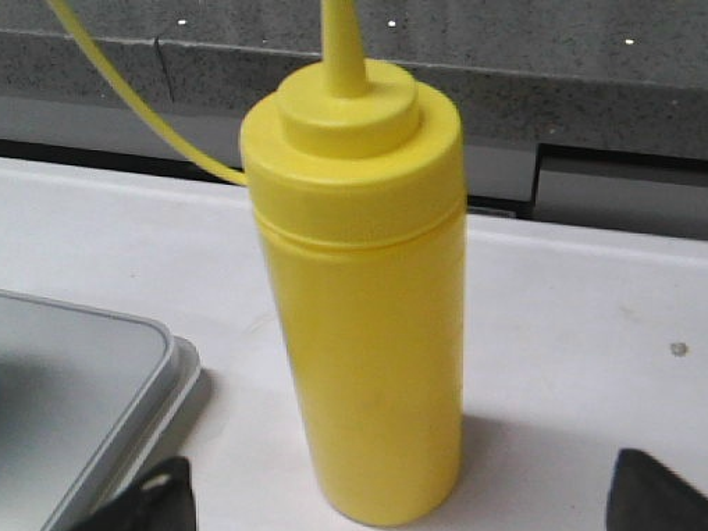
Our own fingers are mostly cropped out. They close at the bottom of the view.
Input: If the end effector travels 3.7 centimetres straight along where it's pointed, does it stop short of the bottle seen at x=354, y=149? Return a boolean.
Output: True
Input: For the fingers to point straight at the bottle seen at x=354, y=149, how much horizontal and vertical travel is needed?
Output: Left: 1.6 centimetres and up: 5.1 centimetres
